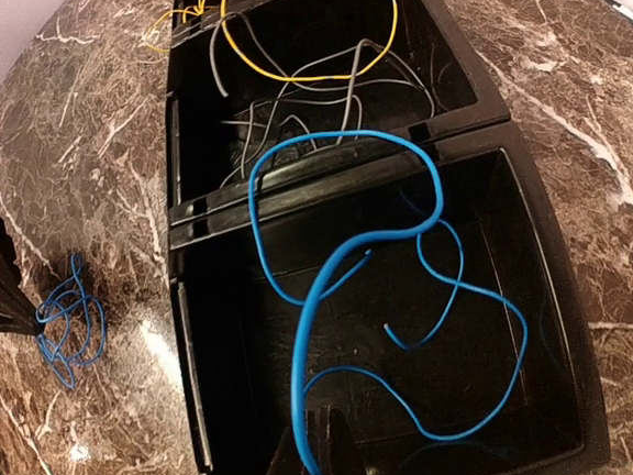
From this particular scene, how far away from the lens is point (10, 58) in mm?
507

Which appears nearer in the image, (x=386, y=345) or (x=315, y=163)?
(x=315, y=163)

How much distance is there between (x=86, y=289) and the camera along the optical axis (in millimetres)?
264

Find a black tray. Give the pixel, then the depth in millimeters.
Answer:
(190,365), 169 millimeters

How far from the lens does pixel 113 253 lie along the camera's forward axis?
26.2 centimetres

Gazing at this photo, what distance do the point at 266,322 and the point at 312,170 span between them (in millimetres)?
105

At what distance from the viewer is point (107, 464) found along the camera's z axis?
21.8cm

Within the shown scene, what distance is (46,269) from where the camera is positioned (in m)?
0.289

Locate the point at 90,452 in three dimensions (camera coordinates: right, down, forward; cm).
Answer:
(-17.6, 16.8, 22.5)

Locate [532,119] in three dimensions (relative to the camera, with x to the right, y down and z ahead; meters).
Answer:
(0.128, -0.069, 0.190)

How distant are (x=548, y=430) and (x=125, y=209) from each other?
300 mm

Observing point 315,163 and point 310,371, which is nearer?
point 315,163

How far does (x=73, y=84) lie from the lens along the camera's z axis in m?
0.363

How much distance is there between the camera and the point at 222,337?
192mm

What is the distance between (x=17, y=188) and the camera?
1.144ft

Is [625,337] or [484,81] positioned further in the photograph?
[625,337]

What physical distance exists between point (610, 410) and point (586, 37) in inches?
9.25

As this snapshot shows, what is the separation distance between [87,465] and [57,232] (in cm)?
20.8
